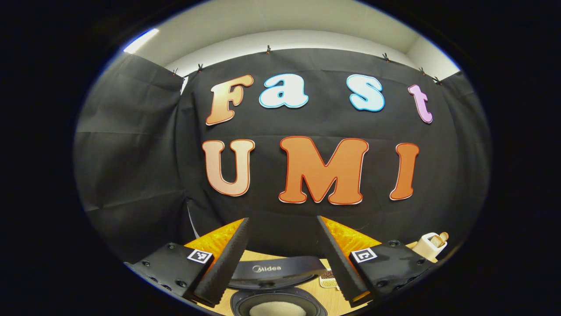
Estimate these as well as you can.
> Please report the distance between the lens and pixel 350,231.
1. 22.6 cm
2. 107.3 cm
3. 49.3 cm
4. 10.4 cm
4
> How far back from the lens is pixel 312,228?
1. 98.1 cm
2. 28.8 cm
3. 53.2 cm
3
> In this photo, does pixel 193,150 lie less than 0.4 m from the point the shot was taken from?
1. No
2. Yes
1
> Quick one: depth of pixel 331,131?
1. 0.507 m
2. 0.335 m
1
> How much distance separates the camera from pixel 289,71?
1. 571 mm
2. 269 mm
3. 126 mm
1
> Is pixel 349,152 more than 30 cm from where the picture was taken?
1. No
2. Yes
2
